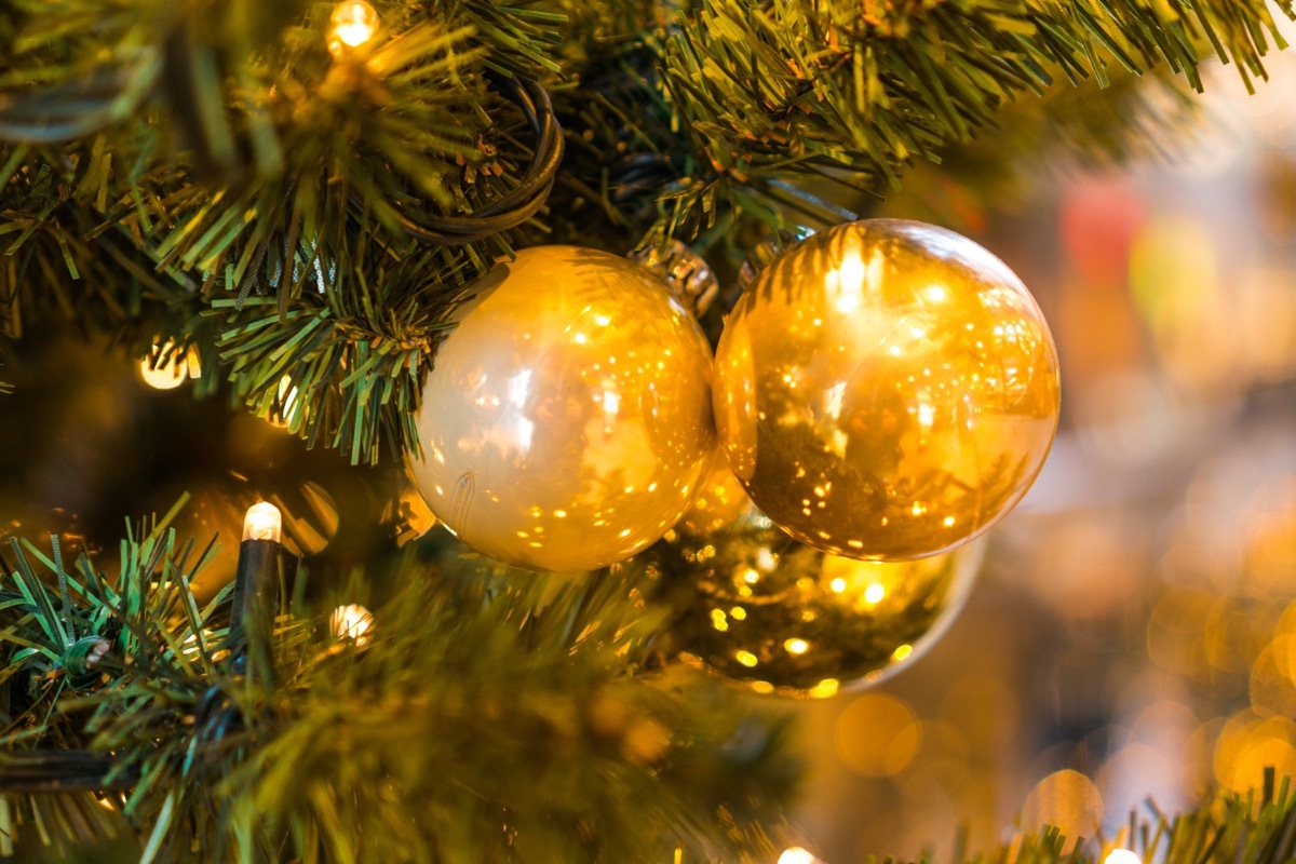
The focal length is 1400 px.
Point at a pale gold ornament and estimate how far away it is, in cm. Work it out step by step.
Position in the image: (887, 390)
Edges: (715, 419), (1055, 362)
Span in pixels = sqrt((1055 - 715)^2 + (419 - 362)^2) = 345 px
Physical span ≈ 5.6 cm
Distance from the camera = focal length * physical span / span in pixels = 1400 * 5.6 / 345 = 22.7 cm
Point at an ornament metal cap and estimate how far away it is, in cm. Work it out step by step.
Position in the image: (682, 274)
Edges: (647, 246), (713, 300)
Span in pixels = sqrt((713 - 647)^2 + (300 - 246)^2) = 85 px
Physical span ≈ 1.6 cm
Distance from the camera = focal length * physical span / span in pixels = 1400 * 1.6 / 85 = 26.4 cm
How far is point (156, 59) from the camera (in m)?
0.16
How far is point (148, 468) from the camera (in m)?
0.30
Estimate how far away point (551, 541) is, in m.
0.24
